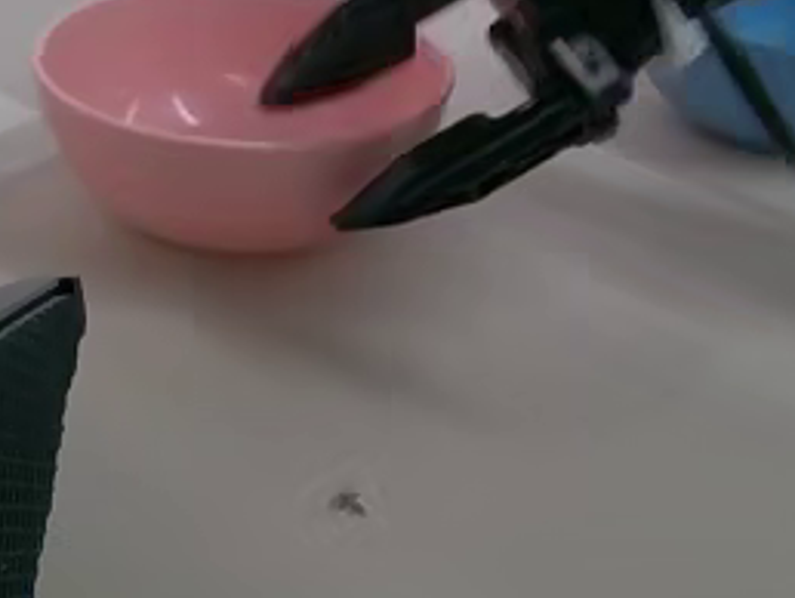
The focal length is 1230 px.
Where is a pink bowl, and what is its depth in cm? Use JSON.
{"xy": [155, 72], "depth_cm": 42.7}
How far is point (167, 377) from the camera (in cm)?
32.3
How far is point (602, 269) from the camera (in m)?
0.389
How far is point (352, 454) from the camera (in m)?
0.303
